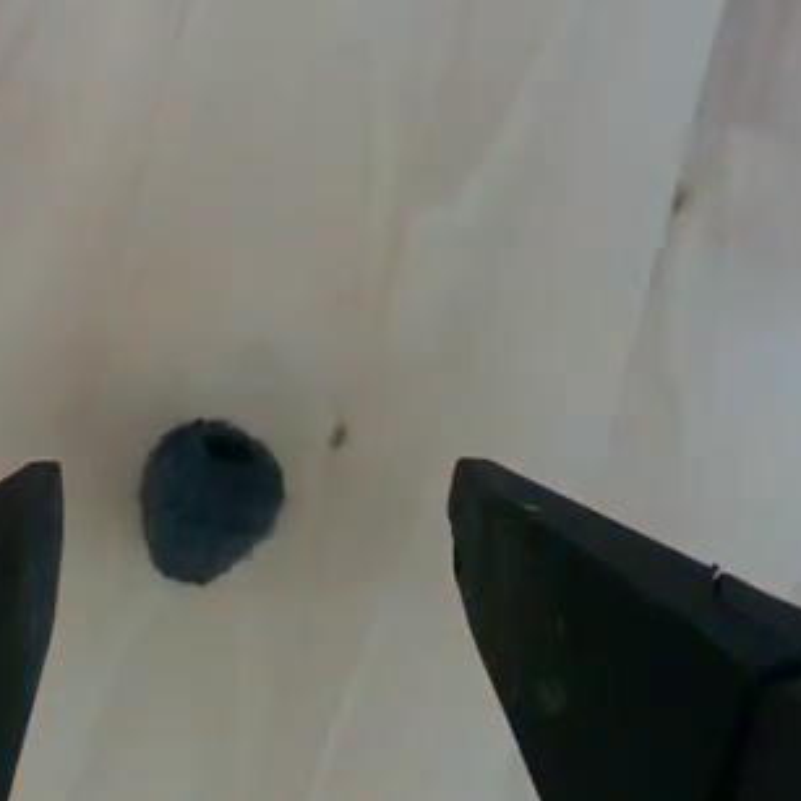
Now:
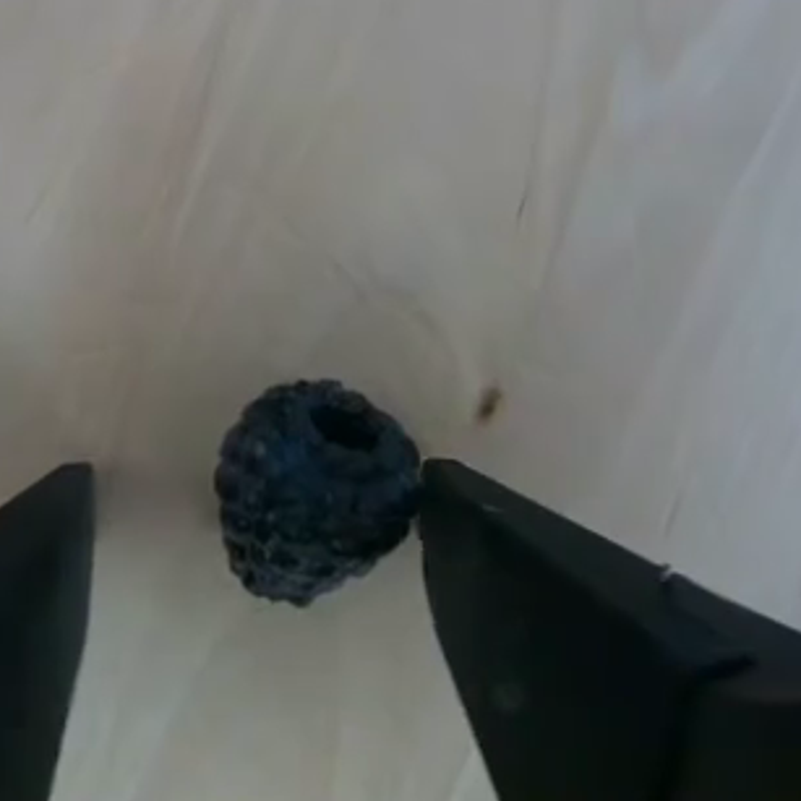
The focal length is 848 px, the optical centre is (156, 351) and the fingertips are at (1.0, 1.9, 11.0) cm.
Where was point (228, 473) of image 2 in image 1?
[145, 485]
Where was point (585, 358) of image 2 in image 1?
[405, 401]
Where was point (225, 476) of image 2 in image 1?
[143, 487]
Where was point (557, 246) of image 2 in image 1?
[378, 320]
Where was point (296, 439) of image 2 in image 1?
[189, 458]
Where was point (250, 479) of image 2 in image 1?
[157, 487]
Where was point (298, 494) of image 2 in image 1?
[192, 496]
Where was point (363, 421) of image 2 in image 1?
[244, 447]
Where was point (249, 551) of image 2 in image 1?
[160, 543]
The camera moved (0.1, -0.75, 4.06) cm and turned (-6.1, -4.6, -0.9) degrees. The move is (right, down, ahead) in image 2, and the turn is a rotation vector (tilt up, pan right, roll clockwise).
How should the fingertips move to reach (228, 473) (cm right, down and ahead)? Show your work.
Match in image 1: (145, 485)
Lens distortion: small
Corrected for the turn = (145, 485) rotated by (6.1, 4.6, 0.9) degrees = (212, 394)
Disparity in y = 394 − 473 = -79 px
Pixels from centre = 394 − 351 = 43 px
Depth = (focal length × move down − pixels from centre × move ahead) / disparity = (848 × (-0.75) − 43 × 4.06) / (-79) = (-636 − 174.58) / (-79) = -810.58 / (-79) = 10.3 cm
Right of the camera = (x − centre x) × depth / focal length = (228 − 156) × 10.3 / 848 = 0.9 cm
Down from the camera = (y − centre y) × depth / focal length = (473 − 351) × 10.3 / 848 = 1.5 cm
From the fingertips = (right, down, depth) − fingertips = (0.9, 1.5, 10.3) − (1.0, 1.9, 11.0) = (-0.1, -0.4, -0.7) cm
Would closing now pinch that exact spot? yes
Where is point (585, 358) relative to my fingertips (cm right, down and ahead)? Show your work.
Match in image 1: (405, 401)
Lens distortion: small
Corrected for the turn = (405, 401) rotated by (6.1, 4.6, 0.9) degrees = (481, 315)
Disparity in x = 481 − 585 = -104 px
Pixels from centre = 481 − 156 = 325 px
Depth = (focal length × move right − pixels from centre × move ahead) / disparity = (848 × 0.1 − 325 × 4.06) / (-104) = (84.8 − 1319.5) / (-104) = -1234.7 / (-104) = 11.9 cm
Right of the camera = (x − centre x) × depth / focal length = (585 − 156) × 11.9 / 848 = 6.0 cm
Down from the camera = (y − centre y) × depth / focal length = (358 − 351) × 11.9 / 848 = 0.1 cm
From the fingertips = (right, down, depth) − fingertips = (6.0, 0.1, 11.9) − (1.0, 1.9, 11.0) = (5.0, -1.8, 0.9) cm
Would closing now pinch that exact spot? no
